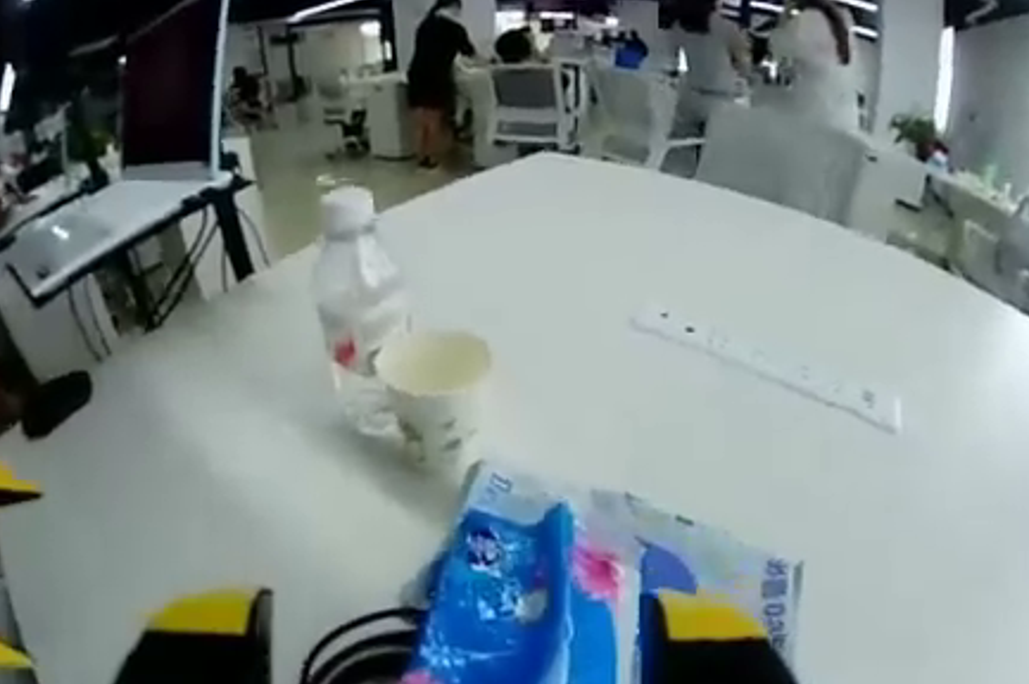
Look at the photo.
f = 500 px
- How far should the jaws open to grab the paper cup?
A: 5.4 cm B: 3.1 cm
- A: 5.4 cm
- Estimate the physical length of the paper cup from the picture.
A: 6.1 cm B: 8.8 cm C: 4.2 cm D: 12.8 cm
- B: 8.8 cm
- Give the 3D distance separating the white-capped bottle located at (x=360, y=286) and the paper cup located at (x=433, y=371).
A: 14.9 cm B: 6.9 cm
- B: 6.9 cm
